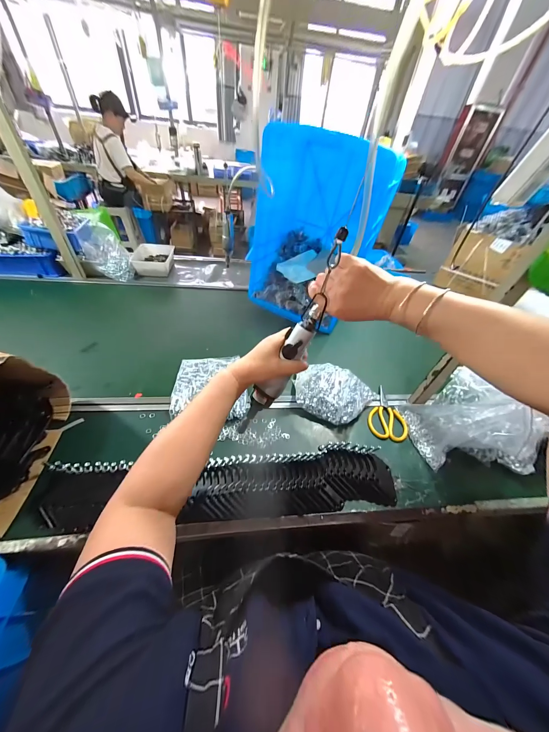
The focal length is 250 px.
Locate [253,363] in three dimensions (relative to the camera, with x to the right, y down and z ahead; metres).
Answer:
(-0.030, -0.004, 0.364)

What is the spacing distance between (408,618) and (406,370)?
73.5 centimetres

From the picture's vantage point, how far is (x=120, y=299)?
1.13 metres

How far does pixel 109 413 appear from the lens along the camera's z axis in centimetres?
61.4

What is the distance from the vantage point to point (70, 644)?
17.0 centimetres

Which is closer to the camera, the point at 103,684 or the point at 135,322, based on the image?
the point at 103,684

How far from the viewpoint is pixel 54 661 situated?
16.3cm

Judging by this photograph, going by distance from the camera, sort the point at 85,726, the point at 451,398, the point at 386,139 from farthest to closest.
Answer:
1. the point at 386,139
2. the point at 451,398
3. the point at 85,726

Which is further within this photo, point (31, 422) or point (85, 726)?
point (31, 422)

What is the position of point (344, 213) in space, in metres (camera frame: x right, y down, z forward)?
(0.270, -0.588, 0.952)

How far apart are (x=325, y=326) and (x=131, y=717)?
2.979 ft

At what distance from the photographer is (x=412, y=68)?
2.316 ft

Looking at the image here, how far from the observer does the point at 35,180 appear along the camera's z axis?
32.11 inches

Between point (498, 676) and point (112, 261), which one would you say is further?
point (112, 261)

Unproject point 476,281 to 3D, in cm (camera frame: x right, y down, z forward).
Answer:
(94.1, -39.6, 115.0)

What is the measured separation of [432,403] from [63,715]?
2.582 ft

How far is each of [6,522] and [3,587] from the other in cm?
11.2

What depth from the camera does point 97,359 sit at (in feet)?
3.78

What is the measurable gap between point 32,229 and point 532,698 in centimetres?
149.7

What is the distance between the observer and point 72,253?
0.99m

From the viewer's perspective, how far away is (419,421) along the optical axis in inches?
27.05

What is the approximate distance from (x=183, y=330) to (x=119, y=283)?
0.34 m

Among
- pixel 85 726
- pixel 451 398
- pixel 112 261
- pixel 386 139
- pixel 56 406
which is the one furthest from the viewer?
pixel 112 261
